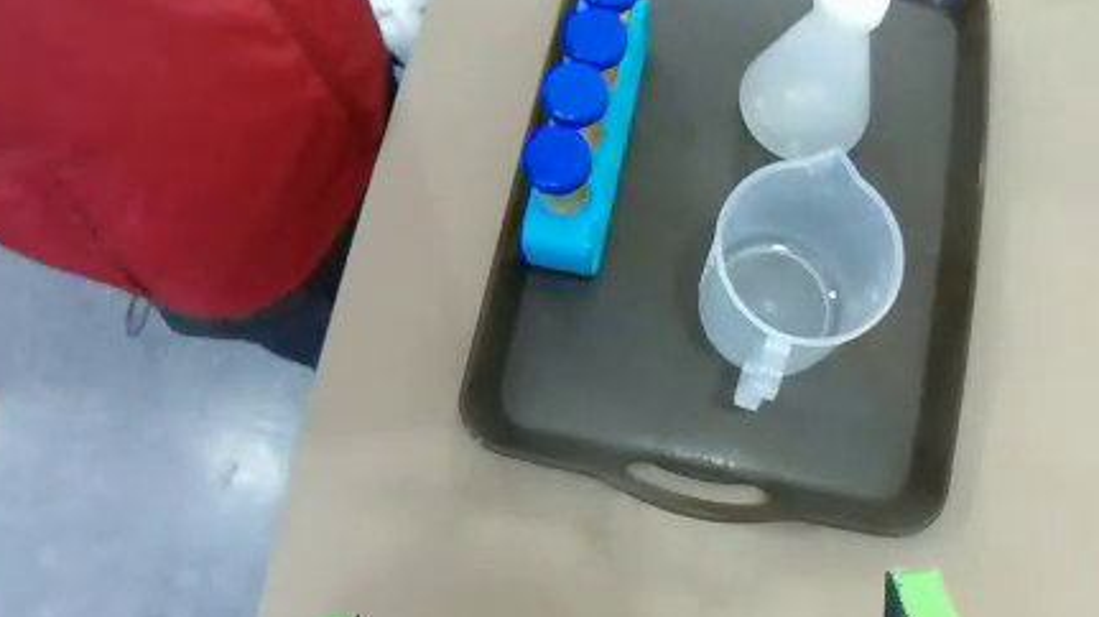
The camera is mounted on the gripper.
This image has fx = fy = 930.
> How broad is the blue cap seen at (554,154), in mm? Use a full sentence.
To fit around the blue cap seen at (554,154), the fingers should spread 34 mm.
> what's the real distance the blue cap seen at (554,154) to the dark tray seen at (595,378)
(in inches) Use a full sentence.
The distance from the blue cap seen at (554,154) to the dark tray seen at (595,378) is 5.6 in.
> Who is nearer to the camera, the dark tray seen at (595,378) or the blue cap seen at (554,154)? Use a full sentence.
Of the two, the dark tray seen at (595,378) and the blue cap seen at (554,154), the one nearest the camera is the blue cap.
